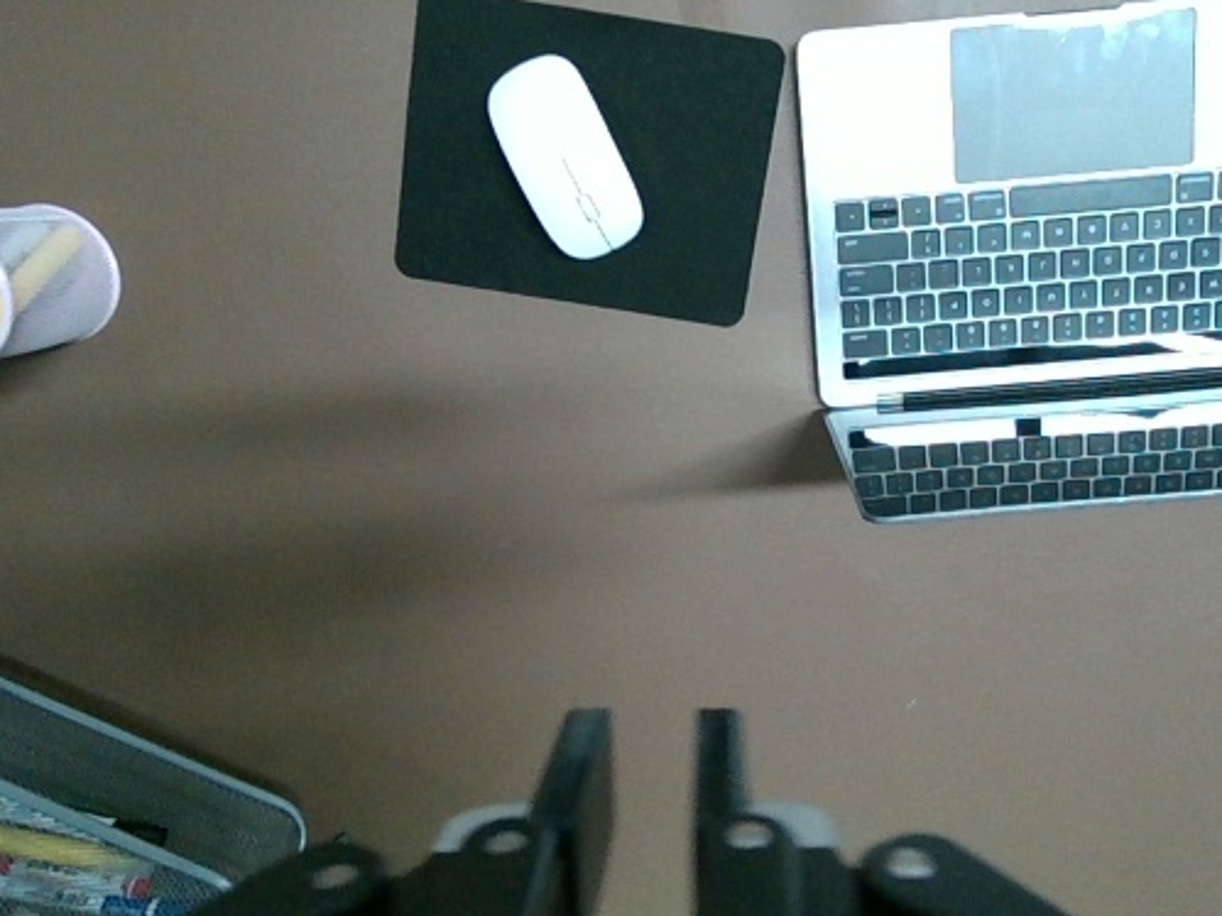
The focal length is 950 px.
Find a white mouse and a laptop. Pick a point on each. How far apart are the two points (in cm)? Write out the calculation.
White mouse: at (562, 155), depth: about 51.8 cm
Laptop: at (1076, 180), depth: about 53.5 cm
Difference in the image plane: about 28.8 cm
Depth difference = 53.5 - 51.8 = 1.7 cm
Straight-line distance = sqrt(difference in the image plane^2 + depth difference^2) = sqrt(28.8^2 + 1.7^2) = 28.9 cm
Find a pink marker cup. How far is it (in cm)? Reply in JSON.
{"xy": [69, 287], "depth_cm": 52.4}
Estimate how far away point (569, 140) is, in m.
0.517
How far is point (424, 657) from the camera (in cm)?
61.0
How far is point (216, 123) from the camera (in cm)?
54.0
